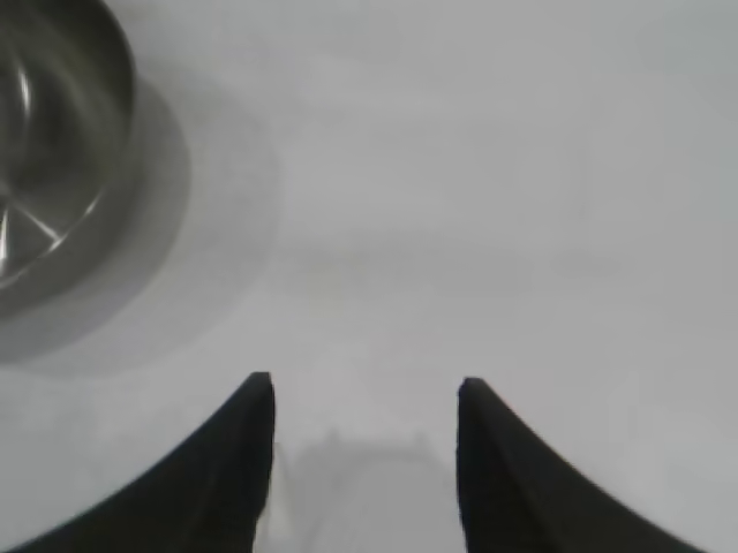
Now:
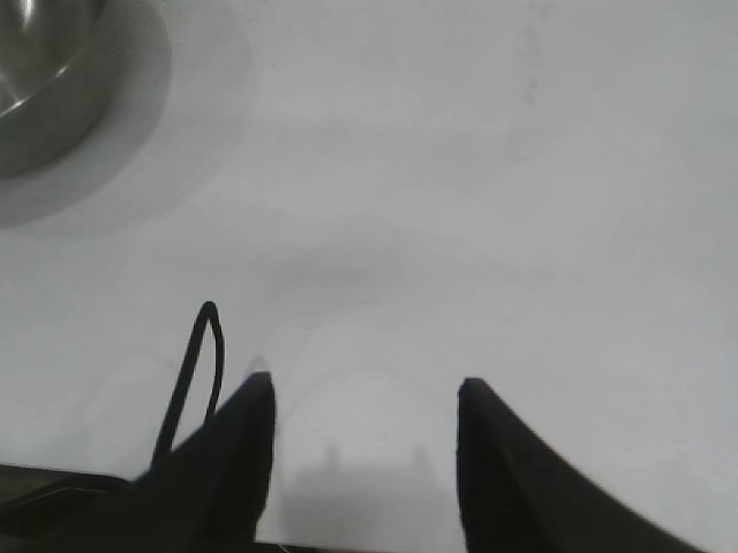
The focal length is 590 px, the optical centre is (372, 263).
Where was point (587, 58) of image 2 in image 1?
[633, 188]
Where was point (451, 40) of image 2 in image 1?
[483, 167]
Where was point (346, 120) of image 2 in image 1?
[369, 263]
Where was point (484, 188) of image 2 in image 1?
[523, 346]
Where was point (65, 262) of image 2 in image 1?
[62, 439]
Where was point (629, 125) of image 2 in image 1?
[681, 270]
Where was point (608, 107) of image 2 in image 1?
[658, 248]
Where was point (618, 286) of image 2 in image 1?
[674, 470]
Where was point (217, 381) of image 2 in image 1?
out of view
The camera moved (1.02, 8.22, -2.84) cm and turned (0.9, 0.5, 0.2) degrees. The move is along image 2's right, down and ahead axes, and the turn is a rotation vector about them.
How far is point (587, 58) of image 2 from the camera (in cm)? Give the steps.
Same point in image 1: (633, 188)
Lens distortion: small
Without the rotation = (633, 188) rotated by (-0.9, -0.5, -0.2) degrees = (626, 197)
Shift in y = 197 - 58 = 139 px
Pixels from centre = 197 - 263 = -66 px
Depth = (focal length * move down - pixels from centre * move ahead) / shift = (590 * 8.22 - (-66) * (-2.84)) / 139 = (4849.8 - 187.44) / 139 = 4662.36 / 139 = 33.5 cm
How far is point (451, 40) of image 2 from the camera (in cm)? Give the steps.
Same point in image 1: (483, 167)
Lens distortion: small
Without the rotation = (483, 167) rotated by (-0.9, -0.5, -0.2) degrees = (477, 176)
Shift in y = 176 - 40 = 136 px
Pixels from centre = 176 - 263 = -87 px
Depth = (focal length * move down - pixels from centre * move ahead) / shift = (590 * 8.22 - (-87) * (-2.84)) / 136 = (4849.8 - 247.08) / 136 = 4602.72 / 136 = 33.8 cm
